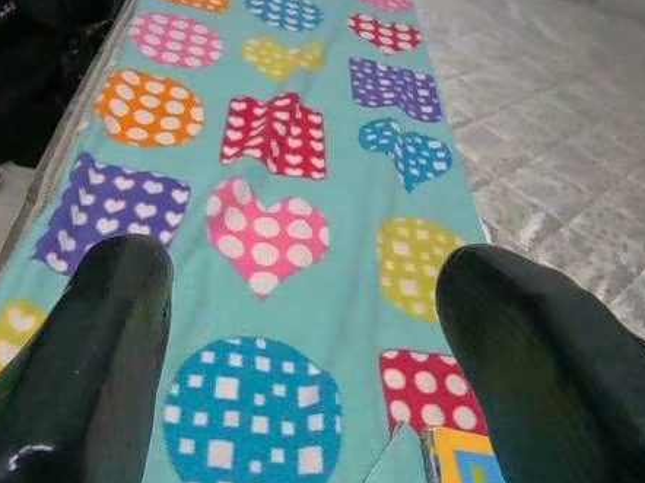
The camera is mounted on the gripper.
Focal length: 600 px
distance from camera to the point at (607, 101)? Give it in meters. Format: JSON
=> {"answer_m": 1.049}
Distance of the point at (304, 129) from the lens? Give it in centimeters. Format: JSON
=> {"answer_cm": 69.8}
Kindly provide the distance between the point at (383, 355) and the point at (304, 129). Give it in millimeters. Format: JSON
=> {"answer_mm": 309}
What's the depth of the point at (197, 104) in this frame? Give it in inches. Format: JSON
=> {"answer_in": 26.4}
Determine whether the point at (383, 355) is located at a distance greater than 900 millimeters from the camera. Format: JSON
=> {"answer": false}
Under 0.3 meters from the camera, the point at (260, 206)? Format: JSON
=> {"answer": false}
